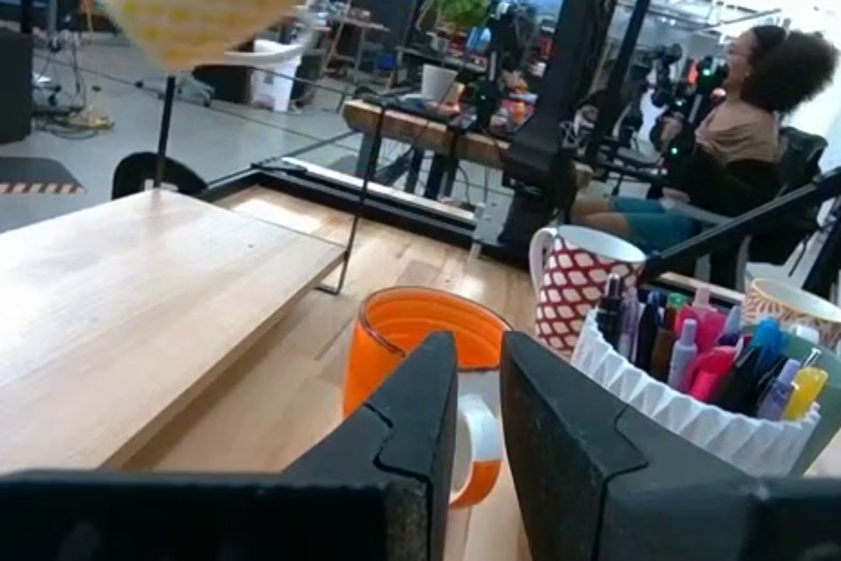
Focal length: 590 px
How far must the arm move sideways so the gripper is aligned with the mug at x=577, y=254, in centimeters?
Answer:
Measured sideways from the fingers, the position of the mug at x=577, y=254 is 11.9 cm right.
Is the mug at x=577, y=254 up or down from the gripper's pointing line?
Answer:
To aim directly at the mug at x=577, y=254, the end effector must shift, in its own frame, down.
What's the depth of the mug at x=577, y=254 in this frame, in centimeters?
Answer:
Relative to the camera, the mug at x=577, y=254 sits at a depth of 52.2 cm.
